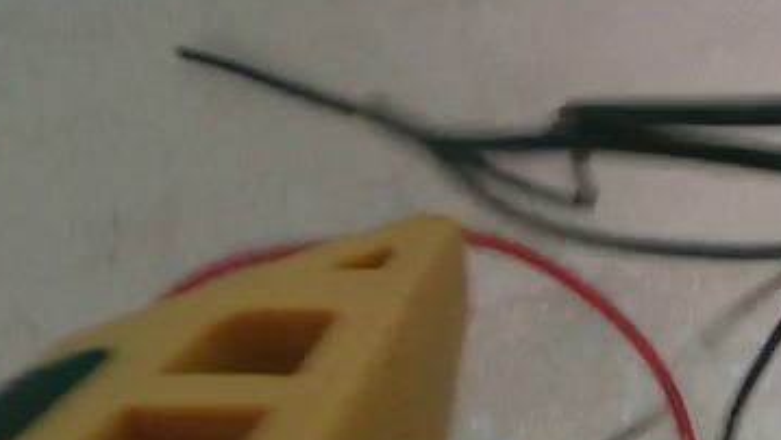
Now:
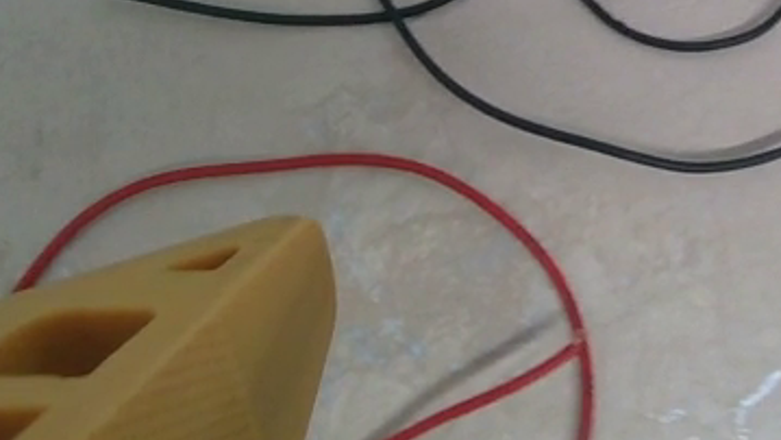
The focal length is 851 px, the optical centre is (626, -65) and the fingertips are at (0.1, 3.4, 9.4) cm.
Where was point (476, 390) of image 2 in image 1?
out of view
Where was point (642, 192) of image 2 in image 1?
[749, 268]
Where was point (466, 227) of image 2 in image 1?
[555, 310]
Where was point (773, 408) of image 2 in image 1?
out of view
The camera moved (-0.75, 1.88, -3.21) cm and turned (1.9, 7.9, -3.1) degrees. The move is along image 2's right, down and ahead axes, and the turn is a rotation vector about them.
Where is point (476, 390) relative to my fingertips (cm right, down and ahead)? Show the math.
In image 1: out of view, so can't triangulate
Depth by eye ≈ 22.8 cm
Right of the camera = (x − centre x) × depth / focal length = (476 − 626) × 22.8 / 851 = -4.0 cm
Down from the camera = (y − centre y) × depth / focal length = (390 − (-65)) × 22.8 / 851 = 12.2 cm
From the fingertips = (right, down, depth) − fingertips = (-4.0, 12.2, 22.8) − (0.1, 3.4, 9.4) = (-4.1, 8.8, 13.4) cm
Between the fingers? no
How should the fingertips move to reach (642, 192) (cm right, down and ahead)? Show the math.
In image 1: (749, 268)
Lens distortion: small
With the camera's turn undone = (749, 268) rotated by (-1.9, -7.9, 3.1) degrees = (613, 301)
Parallax in y = 301 − 192 = 109 px
Pixels from centre = 301 − (-65) = 366 px
Depth = (focal length × move down − pixels from centre × move ahead) / parallax = (851 × 1.88 − 366 × (-3.21)) / 109 = (1599.88 − (-1174.86)) / 109 = 2774.74 / 109 = 25.5 cm
Right of the camera = (x − centre x) × depth / focal length = (642 − 626) × 25.5 / 851 = 0.5 cm
Down from the camera = (y − centre y) × depth / focal length = (192 − (-65)) × 25.5 / 851 = 7.7 cm
From the fingertips = (right, down, depth) − fingertips = (0.5, 7.7, 25.5) − (0.1, 3.4, 9.4) = (0.4, 4.3, 16.1) cm
Between the fingers? no
